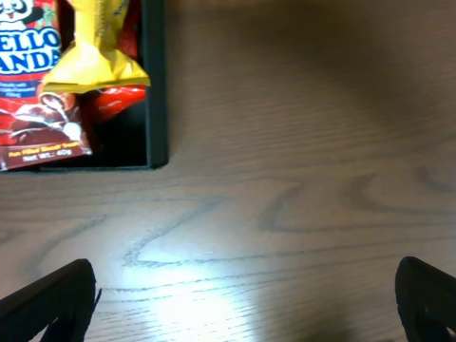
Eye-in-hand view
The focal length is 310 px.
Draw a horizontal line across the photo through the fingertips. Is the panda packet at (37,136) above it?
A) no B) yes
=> B) yes
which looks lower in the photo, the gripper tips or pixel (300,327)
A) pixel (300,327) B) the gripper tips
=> A) pixel (300,327)
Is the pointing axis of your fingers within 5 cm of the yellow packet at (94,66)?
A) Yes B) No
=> B) No
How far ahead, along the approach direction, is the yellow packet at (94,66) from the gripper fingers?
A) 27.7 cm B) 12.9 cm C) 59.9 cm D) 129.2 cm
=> B) 12.9 cm
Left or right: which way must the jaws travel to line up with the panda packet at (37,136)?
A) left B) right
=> A) left
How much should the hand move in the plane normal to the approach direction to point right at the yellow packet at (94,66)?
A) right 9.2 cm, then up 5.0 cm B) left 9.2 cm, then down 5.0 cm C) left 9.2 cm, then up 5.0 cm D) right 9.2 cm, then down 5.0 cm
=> C) left 9.2 cm, then up 5.0 cm
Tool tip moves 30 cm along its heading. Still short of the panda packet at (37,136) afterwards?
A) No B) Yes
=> A) No
